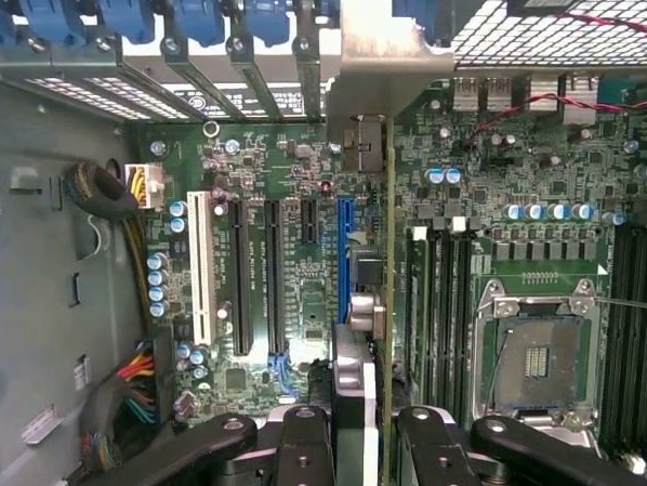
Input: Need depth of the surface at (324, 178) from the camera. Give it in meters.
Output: From where the picture was taken, the surface at (324, 178) is about 0.243 meters away.
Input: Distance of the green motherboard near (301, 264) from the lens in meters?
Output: From the lens, the green motherboard near (301, 264) is about 0.248 meters away.
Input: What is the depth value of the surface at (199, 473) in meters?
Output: The scene depth at the surface at (199, 473) is 0.088 meters.
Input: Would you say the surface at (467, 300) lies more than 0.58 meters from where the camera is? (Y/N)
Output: N.
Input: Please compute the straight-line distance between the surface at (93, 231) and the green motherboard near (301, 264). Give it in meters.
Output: As the crow flies, the surface at (93, 231) to the green motherboard near (301, 264) is 0.108 meters.
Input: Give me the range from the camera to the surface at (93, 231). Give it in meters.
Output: The surface at (93, 231) has a depth from the camera of 0.206 meters.
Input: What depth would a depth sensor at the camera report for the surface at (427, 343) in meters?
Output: From the viewpoint of this photo, the surface at (427, 343) is 0.251 meters away.
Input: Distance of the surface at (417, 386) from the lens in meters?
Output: The surface at (417, 386) appears at a camera distance of 0.253 meters.
